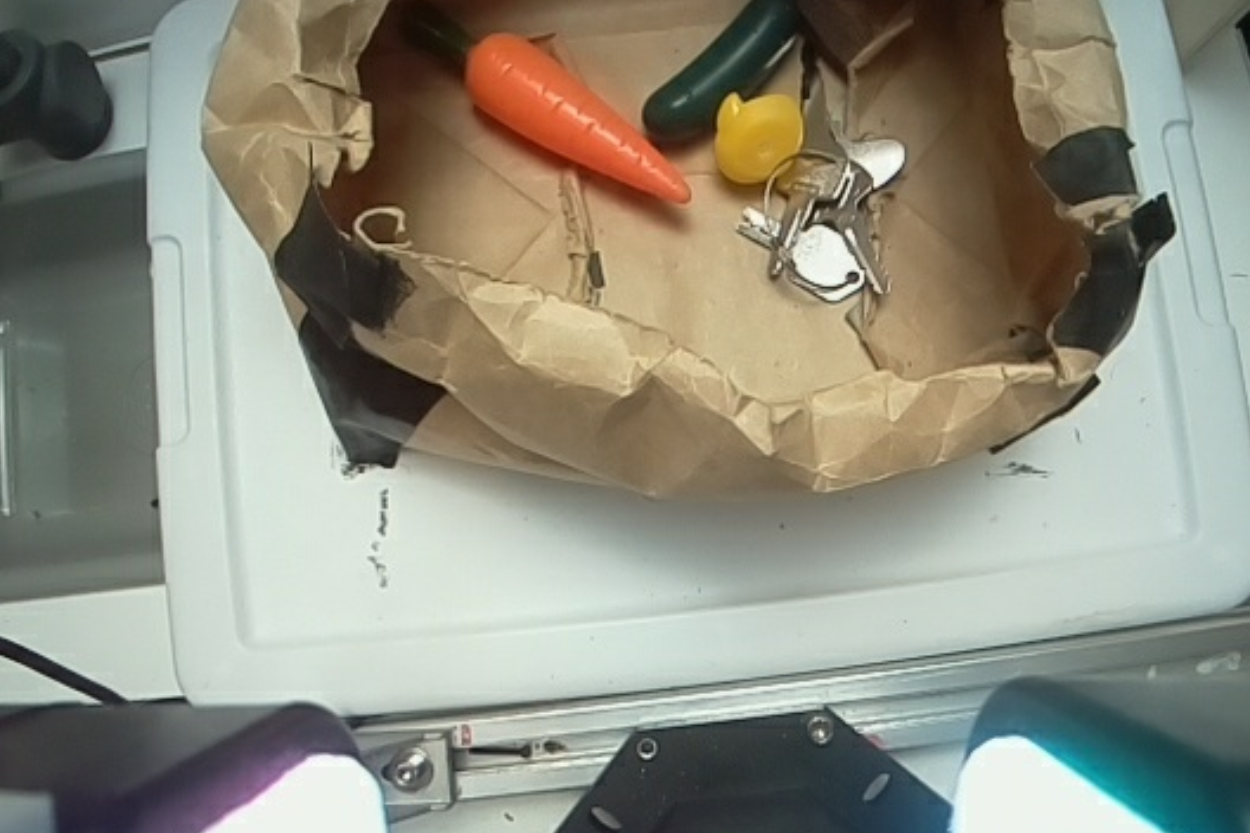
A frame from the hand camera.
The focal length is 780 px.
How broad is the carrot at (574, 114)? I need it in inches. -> 1.1 inches.
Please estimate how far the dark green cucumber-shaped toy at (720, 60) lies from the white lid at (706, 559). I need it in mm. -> 188 millimetres.
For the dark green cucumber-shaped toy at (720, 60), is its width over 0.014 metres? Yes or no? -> Yes.
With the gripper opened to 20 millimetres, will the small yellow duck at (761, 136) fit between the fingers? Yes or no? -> No.
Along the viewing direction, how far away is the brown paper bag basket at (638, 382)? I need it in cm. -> 19.0 centimetres.
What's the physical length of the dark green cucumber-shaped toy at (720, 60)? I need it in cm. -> 7.6 centimetres.
